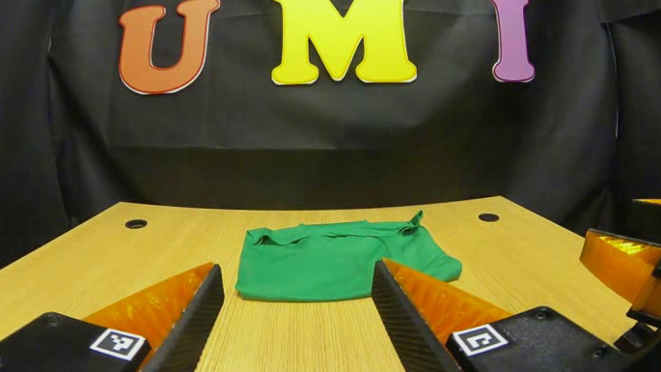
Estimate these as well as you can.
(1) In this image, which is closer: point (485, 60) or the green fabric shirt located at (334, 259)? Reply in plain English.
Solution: In the comparison between point (485, 60) and the green fabric shirt located at (334, 259), the closer to the camera is the green fabric shirt located at (334, 259).
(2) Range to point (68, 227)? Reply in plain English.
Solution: Point (68, 227) sits 68 cm from the camera.
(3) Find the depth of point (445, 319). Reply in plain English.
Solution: Point (445, 319) is at a depth of 10 cm.
